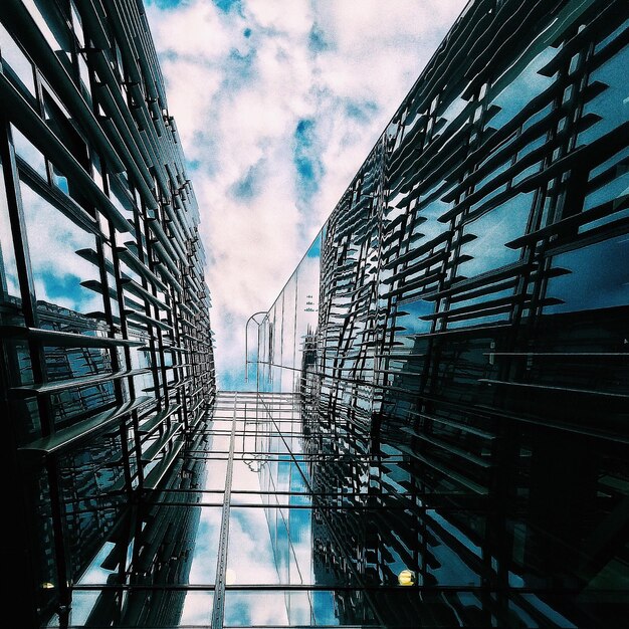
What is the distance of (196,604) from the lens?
267 cm

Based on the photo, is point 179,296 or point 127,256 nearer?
point 127,256

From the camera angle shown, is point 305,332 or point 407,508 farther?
point 305,332

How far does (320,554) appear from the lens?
3436 mm

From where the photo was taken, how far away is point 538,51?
119 inches

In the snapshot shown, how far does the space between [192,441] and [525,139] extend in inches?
264

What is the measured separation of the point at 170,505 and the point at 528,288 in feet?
13.5

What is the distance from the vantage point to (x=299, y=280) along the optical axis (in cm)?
1518

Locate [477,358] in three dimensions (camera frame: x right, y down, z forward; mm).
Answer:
(1635, 438, 3838)

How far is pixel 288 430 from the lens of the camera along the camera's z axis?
8812 mm

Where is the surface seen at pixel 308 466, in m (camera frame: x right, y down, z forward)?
(-0.08, 2.31, 5.83)

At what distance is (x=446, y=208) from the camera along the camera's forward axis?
490 centimetres

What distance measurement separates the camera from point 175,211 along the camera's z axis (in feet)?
25.4

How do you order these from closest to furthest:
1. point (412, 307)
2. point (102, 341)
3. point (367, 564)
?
1. point (102, 341)
2. point (367, 564)
3. point (412, 307)

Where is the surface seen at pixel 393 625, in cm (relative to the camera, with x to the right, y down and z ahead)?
(51, 201, 248)

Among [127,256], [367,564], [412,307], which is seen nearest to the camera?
[367,564]

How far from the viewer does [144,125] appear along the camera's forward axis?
4.65 meters

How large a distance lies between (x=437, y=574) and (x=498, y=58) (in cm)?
451

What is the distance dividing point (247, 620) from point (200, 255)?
1152 centimetres

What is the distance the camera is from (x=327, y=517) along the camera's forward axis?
411 cm

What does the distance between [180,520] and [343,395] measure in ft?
18.6

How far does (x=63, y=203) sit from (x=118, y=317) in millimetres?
1935

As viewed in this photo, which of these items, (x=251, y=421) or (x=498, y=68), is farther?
(x=251, y=421)
